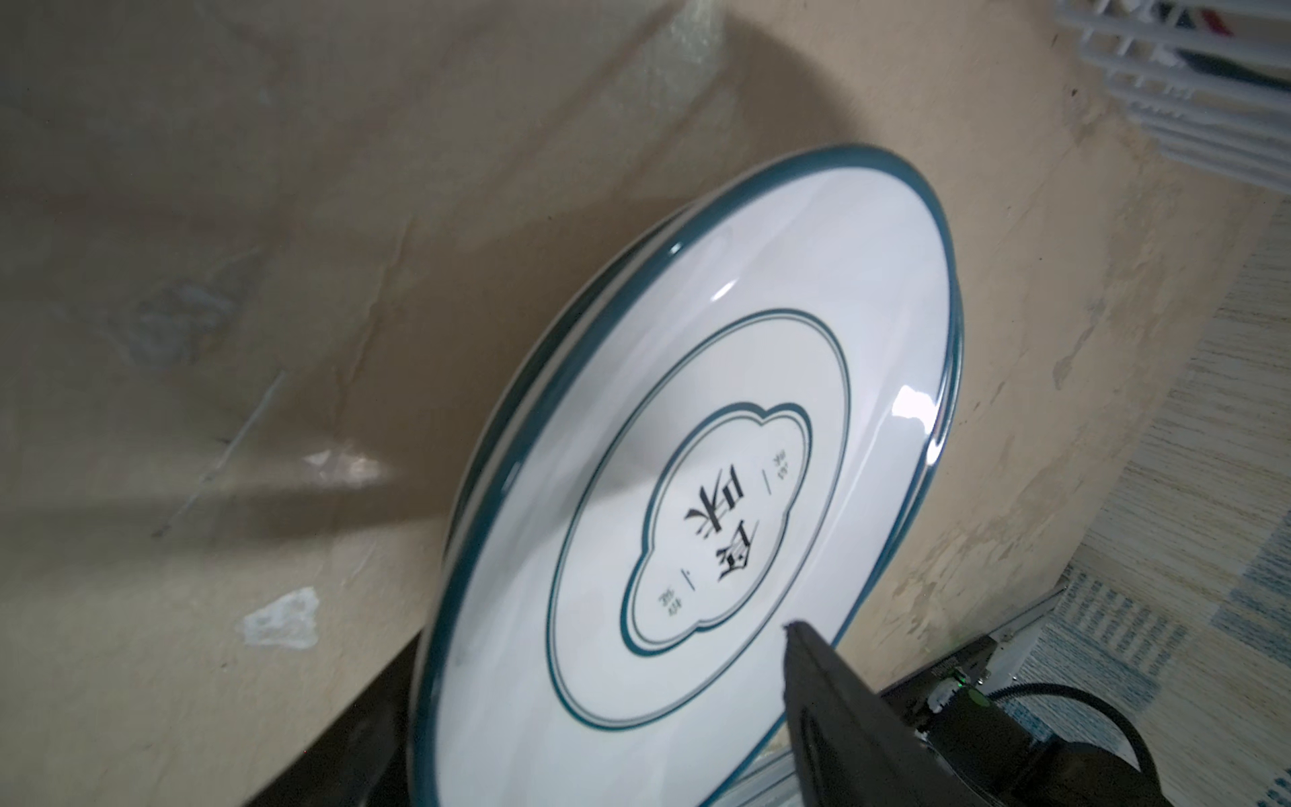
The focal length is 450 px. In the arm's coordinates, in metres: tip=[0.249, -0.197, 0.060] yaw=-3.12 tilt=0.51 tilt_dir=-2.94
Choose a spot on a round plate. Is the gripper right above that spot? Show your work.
Round plate: at (710, 446)
Going straight down, the gripper lands at: (575, 582)
Gap right in the image ≈ 0.044 m
Gap up in the image ≈ 0.020 m
Image right, in the arm's axes = (cos(yaw), sin(yaw)) = (cos(-3.12), sin(-3.12)) = (-1.000, -0.022)
Image up, in the arm's axes = (-sin(yaw), cos(yaw)) = (0.022, -1.000)
Move = gap right × image right + gap up × image up = 0.044 × (-1.000, -0.022) + 0.020 × (0.022, -1.000) = (-0.044, -0.021) m
Target = tip + move = (0.249, -0.197) + (-0.044, -0.021) = (0.205, -0.218) m
Length of the move = √((-0.044)² + (-0.021)²) = 0.049 m
Lined up (within 0.02 m)? 0.049 ≥ 0.02, so no
